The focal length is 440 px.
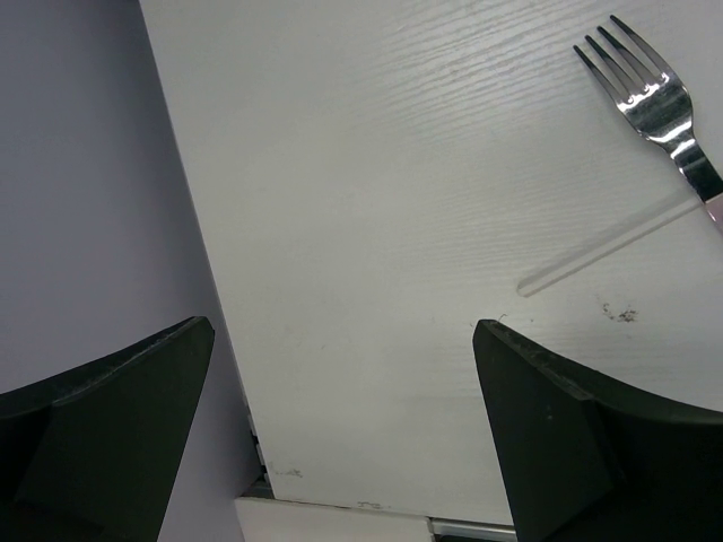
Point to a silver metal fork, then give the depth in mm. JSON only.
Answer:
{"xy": [654, 102], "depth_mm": 207}

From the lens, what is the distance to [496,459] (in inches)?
11.30

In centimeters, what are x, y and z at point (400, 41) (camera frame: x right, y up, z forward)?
(2.5, 14.0, 25.9)

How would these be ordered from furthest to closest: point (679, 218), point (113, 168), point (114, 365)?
point (113, 168) > point (679, 218) > point (114, 365)

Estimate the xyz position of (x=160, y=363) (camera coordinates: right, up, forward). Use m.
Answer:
(-0.051, -0.022, 0.113)

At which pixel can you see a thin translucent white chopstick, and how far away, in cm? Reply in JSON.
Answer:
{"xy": [604, 252], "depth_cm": 23.5}

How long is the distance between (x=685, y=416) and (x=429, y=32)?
24.5cm

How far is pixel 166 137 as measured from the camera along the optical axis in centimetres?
37.6

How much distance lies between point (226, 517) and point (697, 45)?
461mm

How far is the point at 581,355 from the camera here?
0.822 ft

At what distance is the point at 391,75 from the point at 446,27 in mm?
40

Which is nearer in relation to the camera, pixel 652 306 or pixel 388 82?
pixel 652 306

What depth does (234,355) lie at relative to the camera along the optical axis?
372 millimetres

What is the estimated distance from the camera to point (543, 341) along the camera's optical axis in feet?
0.848

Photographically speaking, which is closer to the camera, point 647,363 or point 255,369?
point 647,363

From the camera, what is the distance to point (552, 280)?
0.249 m

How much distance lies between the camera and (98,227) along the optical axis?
1.049 feet

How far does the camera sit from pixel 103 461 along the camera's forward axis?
8.8cm

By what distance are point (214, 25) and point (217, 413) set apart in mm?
311
